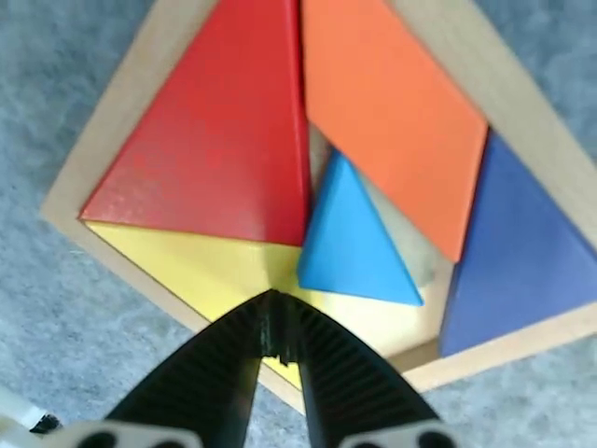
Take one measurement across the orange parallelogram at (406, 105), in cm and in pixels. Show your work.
True size ≈ 2.5 cm
Edge pixels: (349, 158), (443, 72)
Size in the image = √((443 - 349)² + (158 - 72)²) = 127 px
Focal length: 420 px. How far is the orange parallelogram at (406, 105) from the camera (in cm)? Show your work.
Distance from the camera = focal length · true size / size in the image = 420 · 2.5 / 127 = 8.3 cm
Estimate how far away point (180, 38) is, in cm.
8.5
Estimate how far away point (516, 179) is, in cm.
8.6
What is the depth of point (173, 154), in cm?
10.1
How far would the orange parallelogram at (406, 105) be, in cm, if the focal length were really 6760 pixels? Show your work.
Distance from the camera = focal length · true size / size in the image = 6760 · 2.5 / 127 = 133.1 cm
